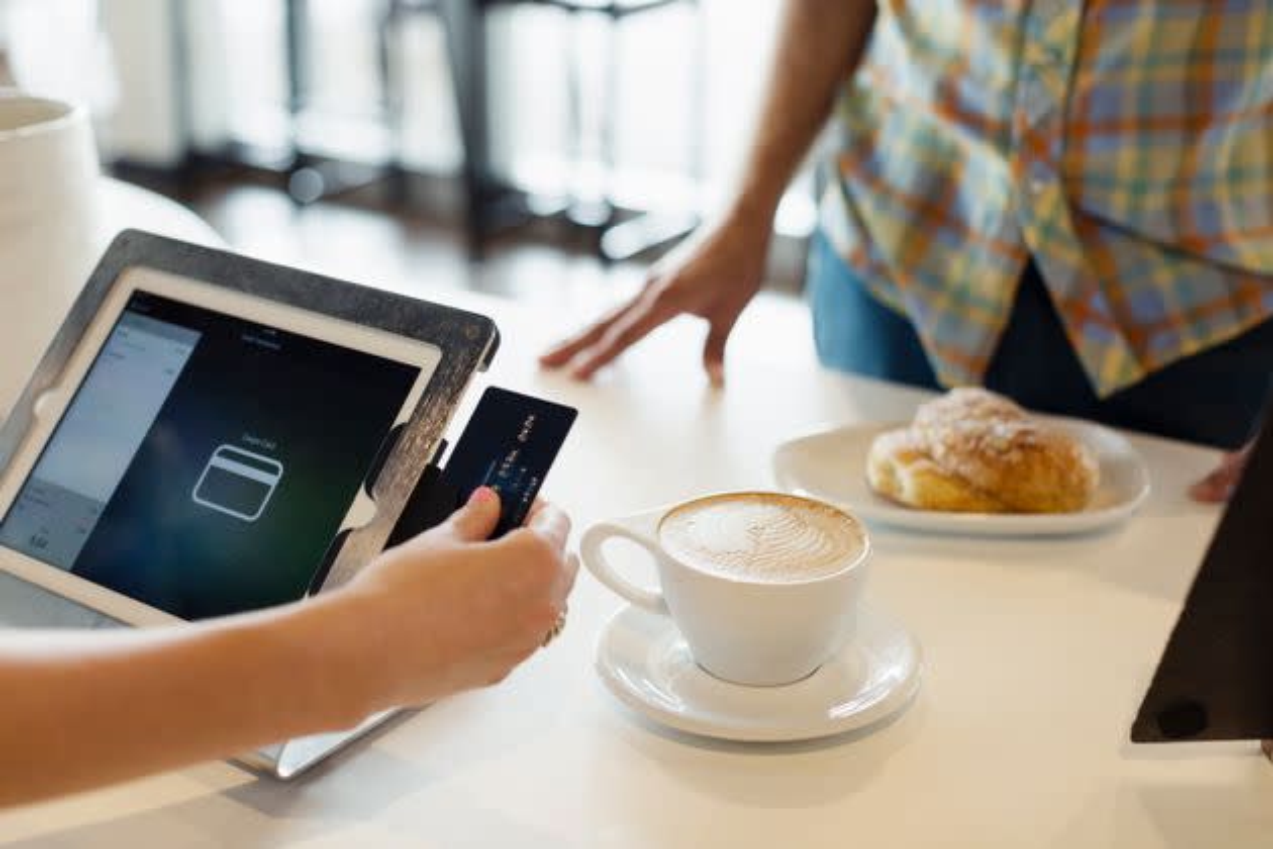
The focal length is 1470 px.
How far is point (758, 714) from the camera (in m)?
0.806
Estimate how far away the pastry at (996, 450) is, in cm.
102.4
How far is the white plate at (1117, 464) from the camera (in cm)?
107.2
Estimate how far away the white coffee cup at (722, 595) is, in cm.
79.6
